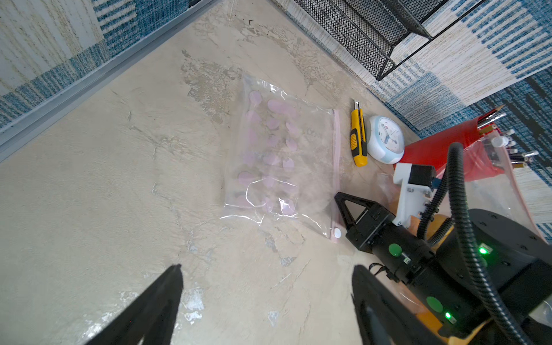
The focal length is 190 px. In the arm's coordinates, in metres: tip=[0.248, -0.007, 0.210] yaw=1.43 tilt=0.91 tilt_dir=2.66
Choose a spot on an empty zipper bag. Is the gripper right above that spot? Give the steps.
Empty zipper bag: at (278, 155)
Spot straight below the gripper: (211, 259)
Error right in the picture ≈ 0.103 m
Error up in the picture ≈ 0.160 m
Picture right, in the arm's axes = (cos(yaw), sin(yaw)) = (cos(1.43), sin(1.43)) = (0.140, 0.990)
Picture up, in the arm's axes = (-sin(yaw), cos(yaw)) = (-0.990, 0.140)
Move = error right * picture right + error up * picture up = 0.103 * (0.140, 0.990) + 0.160 * (-0.990, 0.140) = (-0.144, 0.124) m
New position = tip + move = (0.248, -0.007) + (-0.144, 0.124) = (0.104, 0.117) m
Distance to move = sqrt((-0.144)^2 + 0.124^2) = 0.190 m
Lined up (within 0.02 m)? 0.190 >= 0.02, so no
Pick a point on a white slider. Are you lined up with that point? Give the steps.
White slider: at (337, 233)
Spot straight below the gripper: (211, 259)
Error right in the picture ≈ 0.218 m
Error up in the picture ≈ 0.035 m
Picture right, in the arm's axes = (cos(yaw), sin(yaw)) = (cos(1.43), sin(1.43)) = (0.140, 0.990)
Picture up, in the arm's axes = (-sin(yaw), cos(yaw)) = (-0.990, 0.140)
Move = error right * picture right + error up * picture up = 0.218 * (0.140, 0.990) + 0.035 * (-0.990, 0.140) = (-0.004, 0.221) m
New position = tip + move = (0.248, -0.007) + (-0.004, 0.221) = (0.244, 0.214) m
Distance to move = sqrt((-0.004)^2 + 0.221^2) = 0.221 m
Lined up (within 0.02 m)? 0.221 >= 0.02, so no
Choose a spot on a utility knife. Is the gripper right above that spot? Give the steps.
Utility knife: at (358, 134)
Spot straight below the gripper: (211, 259)
Error right in the picture ≈ 0.294 m
Error up in the picture ≈ 0.233 m
Picture right, in the arm's axes = (cos(yaw), sin(yaw)) = (cos(1.43), sin(1.43)) = (0.140, 0.990)
Picture up, in the arm's axes = (-sin(yaw), cos(yaw)) = (-0.990, 0.140)
Move = error right * picture right + error up * picture up = 0.294 * (0.140, 0.990) + 0.233 * (-0.990, 0.140) = (-0.190, 0.324) m
New position = tip + move = (0.248, -0.007) + (-0.190, 0.324) = (0.058, 0.317) m
Distance to move = sqrt((-0.190)^2 + 0.324^2) = 0.376 m
Lined up (within 0.02 m)? 0.376 >= 0.02, so no
